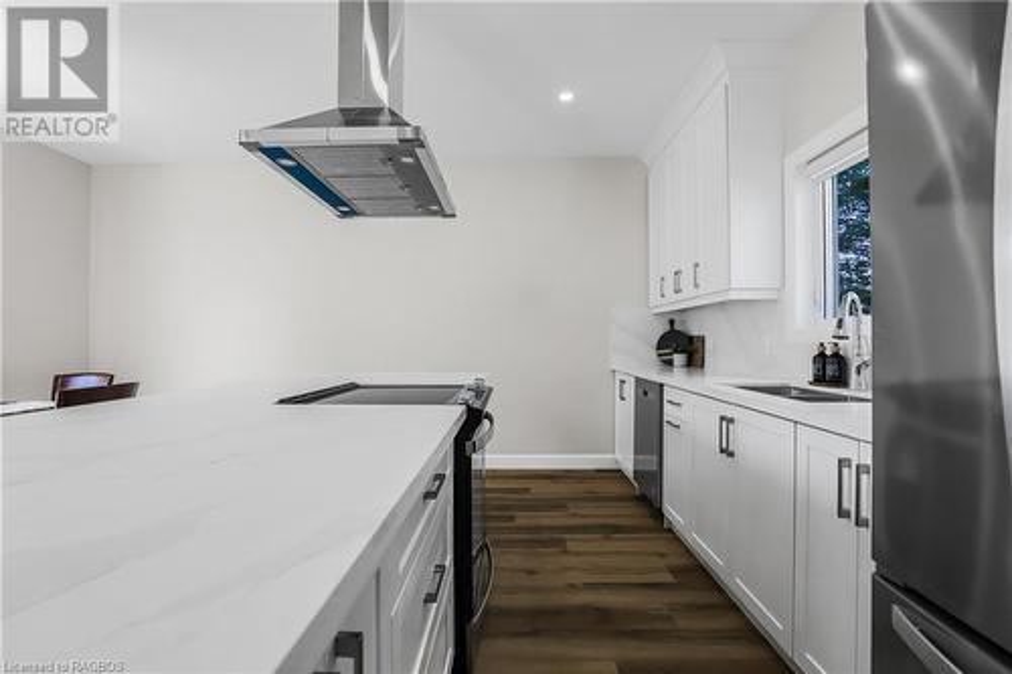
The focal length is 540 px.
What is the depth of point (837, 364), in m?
2.336
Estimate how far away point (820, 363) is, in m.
2.391
